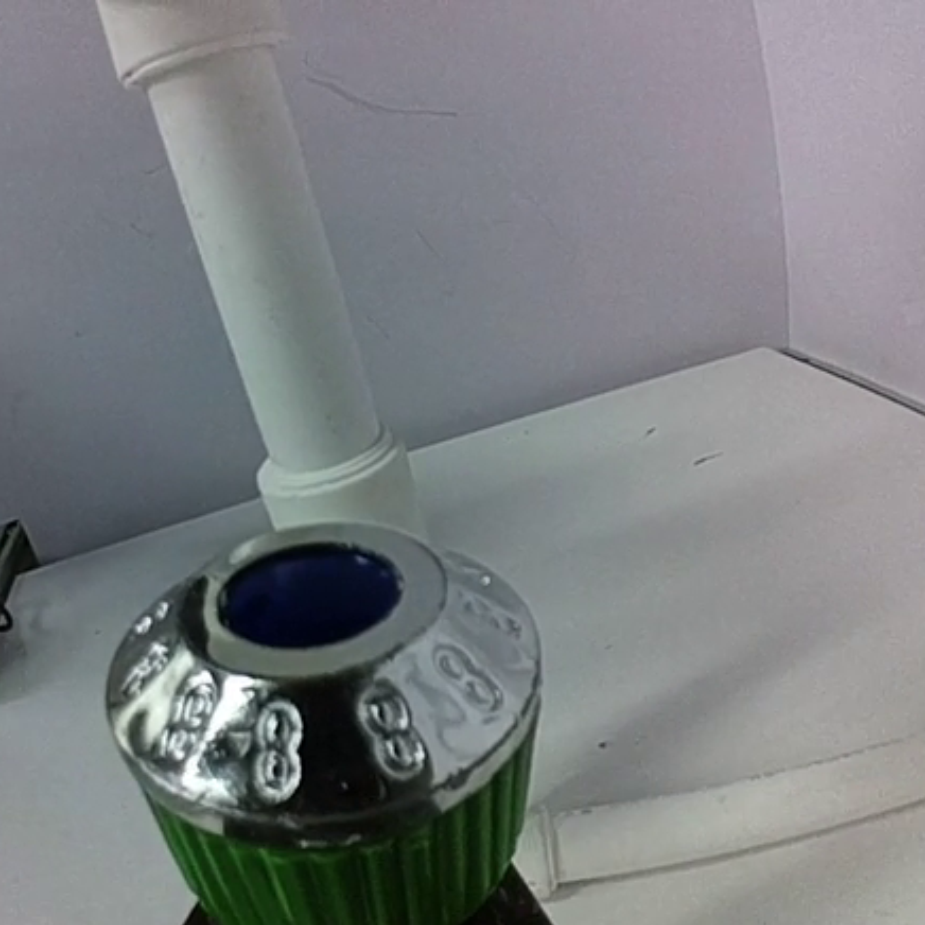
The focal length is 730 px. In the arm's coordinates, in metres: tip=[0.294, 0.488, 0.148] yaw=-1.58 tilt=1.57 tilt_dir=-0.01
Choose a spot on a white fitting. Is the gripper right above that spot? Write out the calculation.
White fitting: pixel (198, 54)
Going straight down, the gripper lands at: (376, 875)
Offset right in the image ≈ -0.005 m
Offset up in the image ≈ 0.079 m
Image right, in the arm's axes = (cos(yaw), sin(yaw)) = (cos(-1.58), sin(-1.58)) = (-0.009, -1.000)
Image up, in the arm's axes = (-sin(yaw), cos(yaw)) = (1.000, -0.009)
Move = offset right × image right + offset up × image up = -0.005 × (-0.009, -1.000) + 0.079 × (1.000, -0.009) = (0.079, 0.004) m
New position = tip + move = (0.294, 0.488) + (0.079, 0.004) = (0.373, 0.492) m
Distance to move = √(0.079² + 0.004²) = 0.079 m
Lined up (within 0.02 m)? 0.079 ≥ 0.02, so no
